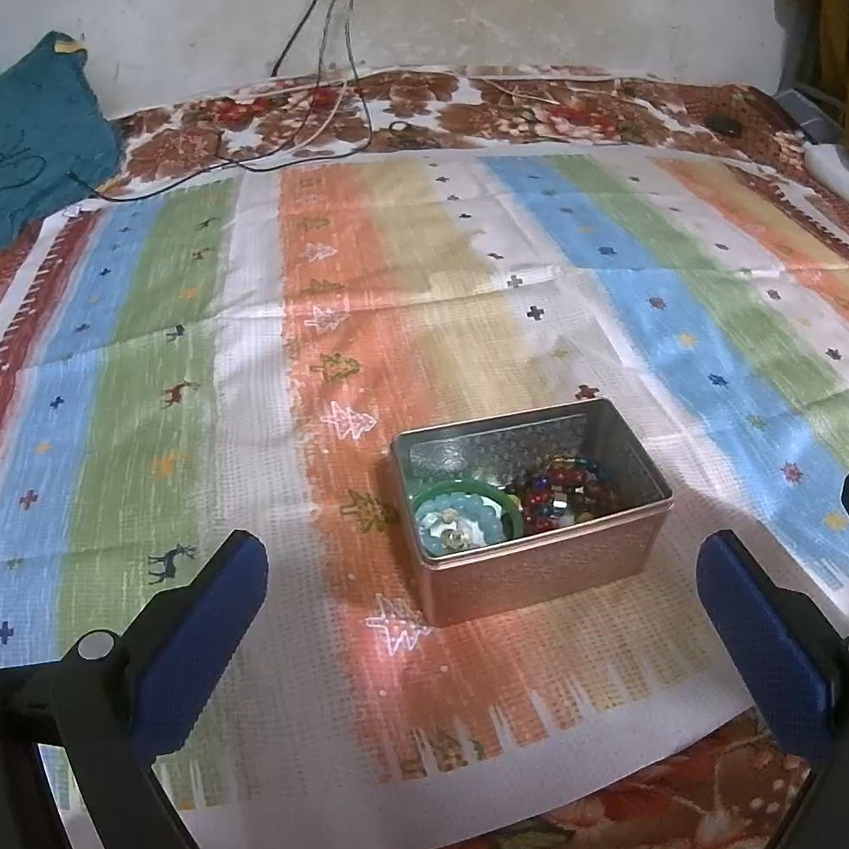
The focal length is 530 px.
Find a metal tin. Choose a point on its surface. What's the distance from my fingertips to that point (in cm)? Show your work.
Where the fingertips would meet: at (480, 528), depth ~ 13.1 cm
Metal tin: at (526, 570), depth ~ 25.8 cm
Ahead = object depth - fingertip depth = 25.8 - 13.1 = 12.7 cm
Right of the fingertips ~ 2.3 cm
Down from the fingertips ~ 5.6 cm
Distance = sqrt(ahead**2 + right**2 + down**2) = sqrt(12.7**2 + 2.3**2 + 5.6**2) = 14.1 cm
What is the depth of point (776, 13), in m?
1.020
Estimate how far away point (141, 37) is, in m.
0.757
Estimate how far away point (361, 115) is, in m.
0.880
